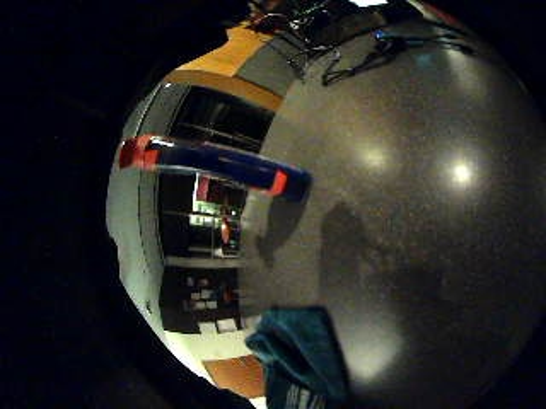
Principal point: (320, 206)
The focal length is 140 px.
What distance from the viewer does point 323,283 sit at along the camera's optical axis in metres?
0.109

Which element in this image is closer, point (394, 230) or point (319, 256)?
point (394, 230)

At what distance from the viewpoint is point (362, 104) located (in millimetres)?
112

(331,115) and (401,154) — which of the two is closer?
(401,154)

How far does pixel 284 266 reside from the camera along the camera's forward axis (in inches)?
6.32

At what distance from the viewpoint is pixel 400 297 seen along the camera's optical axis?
0.062m

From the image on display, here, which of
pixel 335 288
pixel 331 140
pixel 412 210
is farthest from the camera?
pixel 331 140

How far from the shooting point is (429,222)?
0.202 ft

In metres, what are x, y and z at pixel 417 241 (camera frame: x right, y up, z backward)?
(0.055, -0.020, -0.065)

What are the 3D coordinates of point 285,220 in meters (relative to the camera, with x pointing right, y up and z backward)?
(-0.044, -0.019, -0.176)

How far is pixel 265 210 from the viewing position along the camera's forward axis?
0.790 feet

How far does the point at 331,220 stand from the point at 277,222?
4.17 inches

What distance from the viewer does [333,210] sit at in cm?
11.8

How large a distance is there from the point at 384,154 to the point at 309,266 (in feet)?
0.383

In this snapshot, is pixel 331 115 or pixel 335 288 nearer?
pixel 335 288

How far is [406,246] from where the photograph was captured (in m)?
0.069

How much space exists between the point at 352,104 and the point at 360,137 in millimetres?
53

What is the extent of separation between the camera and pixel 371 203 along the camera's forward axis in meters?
0.093

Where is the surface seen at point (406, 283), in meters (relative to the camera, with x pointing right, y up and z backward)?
(0.050, -0.045, -0.062)

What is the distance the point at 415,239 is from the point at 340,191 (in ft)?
0.229

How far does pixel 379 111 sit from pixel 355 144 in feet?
0.125

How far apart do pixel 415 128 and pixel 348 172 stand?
64mm

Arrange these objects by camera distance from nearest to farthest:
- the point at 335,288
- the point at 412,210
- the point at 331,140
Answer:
the point at 412,210
the point at 335,288
the point at 331,140
